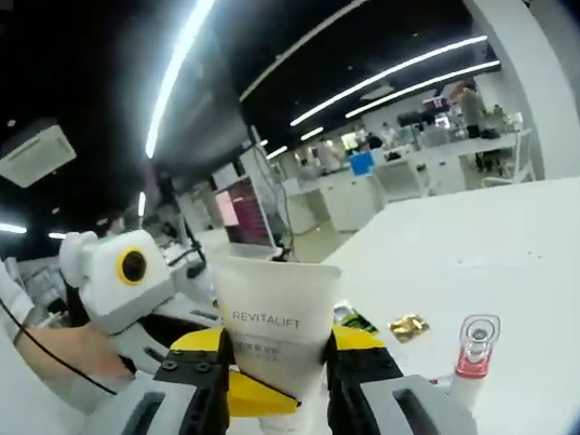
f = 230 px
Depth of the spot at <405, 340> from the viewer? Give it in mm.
Roughly 326 millimetres.

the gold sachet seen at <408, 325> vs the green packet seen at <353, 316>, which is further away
The green packet.

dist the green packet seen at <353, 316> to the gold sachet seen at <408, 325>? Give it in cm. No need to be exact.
Roughly 13 centimetres.

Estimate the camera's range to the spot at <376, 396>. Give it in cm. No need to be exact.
Roughly 5 centimetres.

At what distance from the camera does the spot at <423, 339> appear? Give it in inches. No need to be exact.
Roughly 12 inches.

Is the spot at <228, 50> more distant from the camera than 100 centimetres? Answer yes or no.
Yes.

